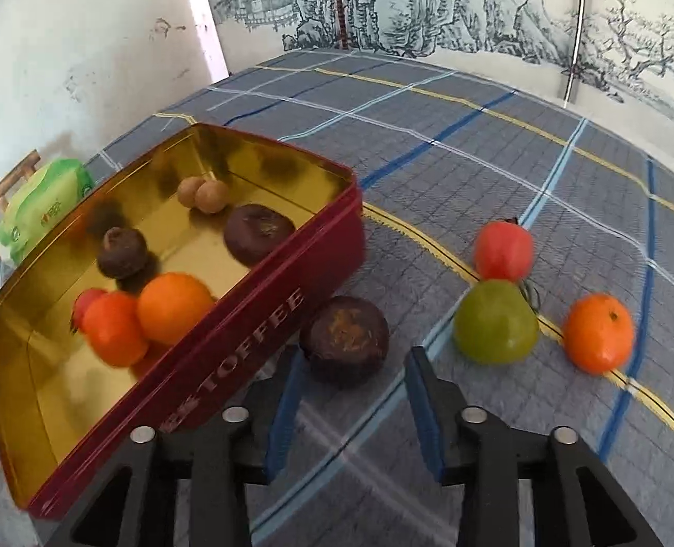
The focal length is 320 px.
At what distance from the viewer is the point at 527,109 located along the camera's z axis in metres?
0.29

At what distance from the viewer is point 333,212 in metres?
0.13

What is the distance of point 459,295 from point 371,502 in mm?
106

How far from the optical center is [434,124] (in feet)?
0.89

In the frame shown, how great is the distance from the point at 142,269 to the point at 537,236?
0.26 meters

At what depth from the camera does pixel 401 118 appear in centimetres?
28.4

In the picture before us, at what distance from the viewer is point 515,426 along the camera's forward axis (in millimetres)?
108

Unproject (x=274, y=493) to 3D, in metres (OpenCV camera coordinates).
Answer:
(-0.027, 0.089, 0.105)

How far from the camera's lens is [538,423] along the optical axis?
0.11 metres

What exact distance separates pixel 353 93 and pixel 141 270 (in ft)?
1.00

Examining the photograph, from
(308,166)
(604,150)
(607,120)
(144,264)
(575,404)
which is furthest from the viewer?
(607,120)

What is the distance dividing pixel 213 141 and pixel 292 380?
20.1 cm

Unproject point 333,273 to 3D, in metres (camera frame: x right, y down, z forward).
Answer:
(-0.002, 0.000, 0.154)

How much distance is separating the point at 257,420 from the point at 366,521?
0.07 metres

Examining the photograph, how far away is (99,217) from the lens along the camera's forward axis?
0.19 metres

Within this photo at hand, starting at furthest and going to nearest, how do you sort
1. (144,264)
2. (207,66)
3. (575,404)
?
(207,66) → (144,264) → (575,404)

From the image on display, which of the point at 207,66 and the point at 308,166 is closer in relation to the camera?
the point at 308,166

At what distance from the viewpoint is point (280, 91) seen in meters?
0.38

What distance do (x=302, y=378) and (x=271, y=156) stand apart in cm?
13.6

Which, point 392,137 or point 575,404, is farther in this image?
point 392,137

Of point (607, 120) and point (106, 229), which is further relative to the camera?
point (607, 120)

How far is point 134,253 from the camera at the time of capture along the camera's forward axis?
18.0cm

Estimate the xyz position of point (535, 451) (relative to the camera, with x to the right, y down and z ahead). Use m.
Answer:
(0.050, 0.046, 0.060)
